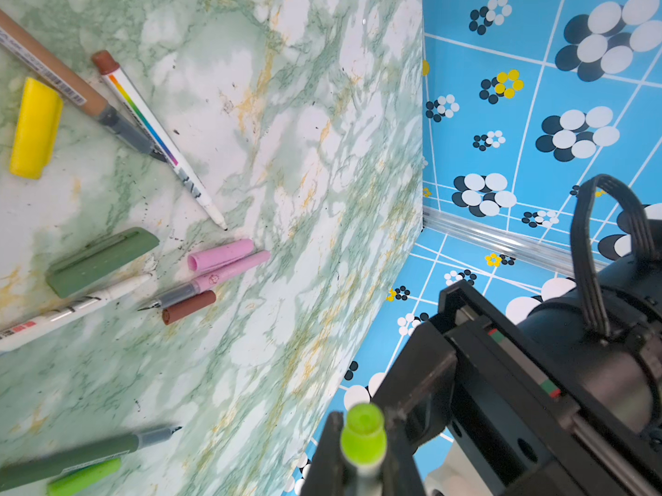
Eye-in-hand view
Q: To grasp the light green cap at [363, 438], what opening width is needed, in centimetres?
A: roughly 1.0 cm
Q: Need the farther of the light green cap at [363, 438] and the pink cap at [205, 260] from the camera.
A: the pink cap
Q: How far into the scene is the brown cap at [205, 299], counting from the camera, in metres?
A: roughly 0.260 m
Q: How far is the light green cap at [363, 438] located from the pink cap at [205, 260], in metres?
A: roughly 0.216 m
